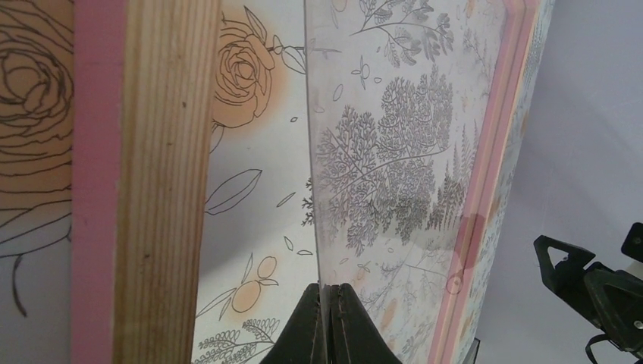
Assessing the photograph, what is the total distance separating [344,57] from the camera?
4.58 inches

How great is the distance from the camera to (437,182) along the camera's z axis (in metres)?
0.233

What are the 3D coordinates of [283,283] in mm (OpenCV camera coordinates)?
(-14, 37, 118)

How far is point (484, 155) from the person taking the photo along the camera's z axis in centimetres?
30.7

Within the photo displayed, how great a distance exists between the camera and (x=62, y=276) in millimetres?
61

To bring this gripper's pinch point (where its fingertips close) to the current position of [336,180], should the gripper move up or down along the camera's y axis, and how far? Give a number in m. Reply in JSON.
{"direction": "up", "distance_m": 0.035}

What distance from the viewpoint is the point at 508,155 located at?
1.567ft

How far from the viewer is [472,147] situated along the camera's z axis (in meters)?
0.293

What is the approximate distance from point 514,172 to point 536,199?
0.079 m

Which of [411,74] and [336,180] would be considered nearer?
[336,180]

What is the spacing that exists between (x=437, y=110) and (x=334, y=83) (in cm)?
11.1

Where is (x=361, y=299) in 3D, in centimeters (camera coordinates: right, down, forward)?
(2.0, 6.3, 17.5)

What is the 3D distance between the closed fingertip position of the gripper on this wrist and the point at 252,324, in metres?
0.032

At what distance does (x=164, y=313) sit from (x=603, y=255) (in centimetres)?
71.6

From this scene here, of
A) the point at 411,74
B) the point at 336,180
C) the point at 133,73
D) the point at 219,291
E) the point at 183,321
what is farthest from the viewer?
the point at 411,74

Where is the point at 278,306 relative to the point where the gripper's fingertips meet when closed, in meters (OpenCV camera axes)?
(-0.018, 0.011, 0.024)

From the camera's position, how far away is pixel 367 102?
0.444ft

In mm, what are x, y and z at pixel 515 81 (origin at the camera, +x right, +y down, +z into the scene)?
(174, -89, 293)

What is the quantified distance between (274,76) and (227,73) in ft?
0.053

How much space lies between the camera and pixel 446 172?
0.804 ft

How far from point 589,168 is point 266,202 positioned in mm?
647

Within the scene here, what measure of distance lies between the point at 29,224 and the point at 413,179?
0.174m

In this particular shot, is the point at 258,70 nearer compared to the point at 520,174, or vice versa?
the point at 258,70

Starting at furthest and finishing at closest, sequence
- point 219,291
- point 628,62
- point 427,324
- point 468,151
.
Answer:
1. point 628,62
2. point 427,324
3. point 468,151
4. point 219,291

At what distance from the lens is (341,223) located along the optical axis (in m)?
0.140

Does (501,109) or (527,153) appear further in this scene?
(527,153)

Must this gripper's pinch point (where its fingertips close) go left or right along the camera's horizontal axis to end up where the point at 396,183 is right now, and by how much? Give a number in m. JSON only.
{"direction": "right", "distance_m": 0.038}
